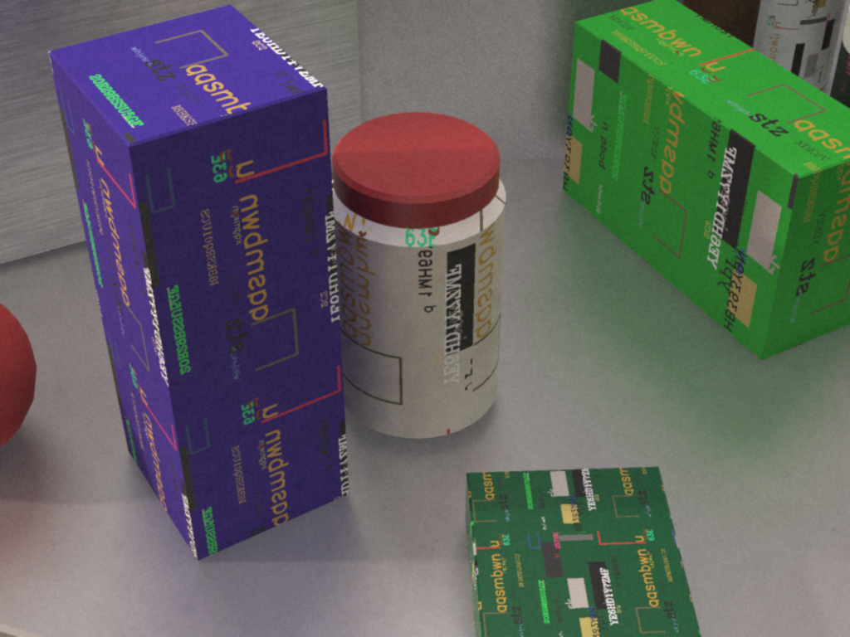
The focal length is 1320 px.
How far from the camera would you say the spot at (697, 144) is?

60.7 cm

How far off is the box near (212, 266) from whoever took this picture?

44.5 cm

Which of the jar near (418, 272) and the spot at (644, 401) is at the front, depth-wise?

the jar near (418, 272)

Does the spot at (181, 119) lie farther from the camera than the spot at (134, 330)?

no

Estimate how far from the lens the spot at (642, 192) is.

65.9 cm

